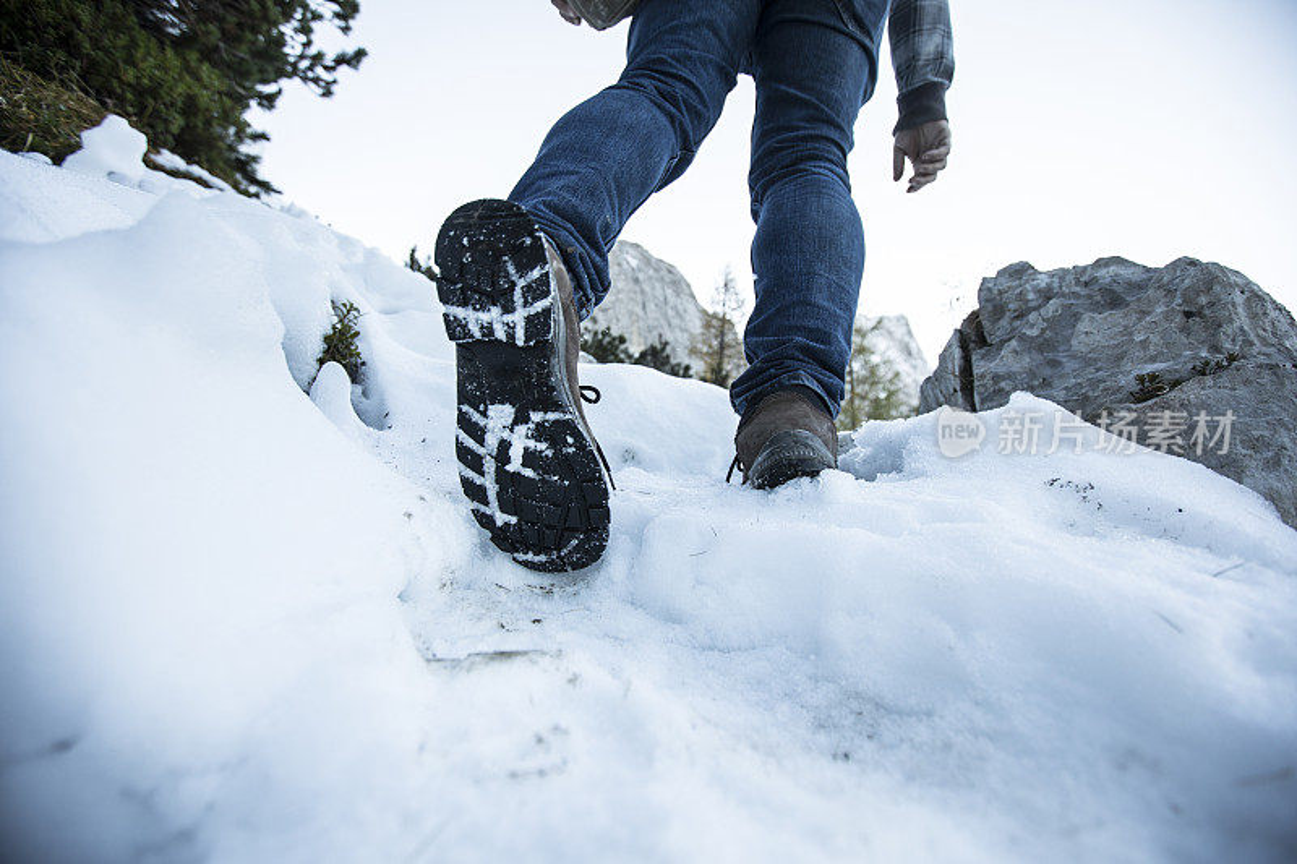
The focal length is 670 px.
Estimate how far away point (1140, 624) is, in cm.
46.2
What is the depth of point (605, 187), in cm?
54.4
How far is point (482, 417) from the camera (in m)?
0.52
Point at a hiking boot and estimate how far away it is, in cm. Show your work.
Pixel: (521, 391)
Edges: (482, 203), (556, 569)
Size in the image = √((556 - 482)² + (569 - 203)²) = 373 px
Actual size ≈ 29.0 cm
Depth = focal length × actual size / size in the image = 670 × 29.0 / 373 = 52.1 cm
